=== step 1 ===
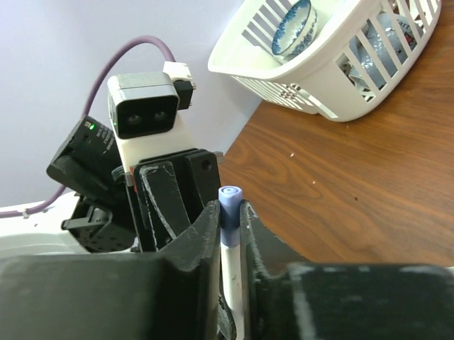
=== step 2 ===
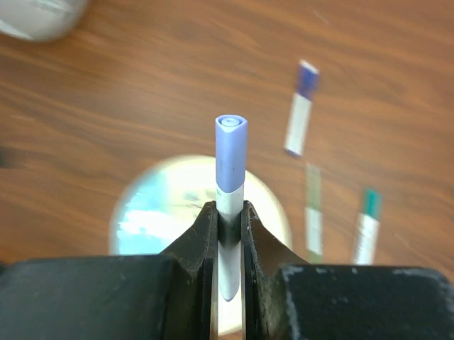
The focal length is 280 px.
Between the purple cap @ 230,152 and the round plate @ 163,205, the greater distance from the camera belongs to the round plate.
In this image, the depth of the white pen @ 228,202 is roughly 12.0 cm.
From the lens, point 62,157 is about 36.9 cm away.
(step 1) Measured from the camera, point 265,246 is 8.8 cm away.
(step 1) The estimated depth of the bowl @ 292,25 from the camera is 61.0 cm.
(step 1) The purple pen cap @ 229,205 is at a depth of 14.1 cm.
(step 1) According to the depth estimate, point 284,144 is 54.7 cm from the camera.
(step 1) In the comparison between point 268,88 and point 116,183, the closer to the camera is point 116,183.
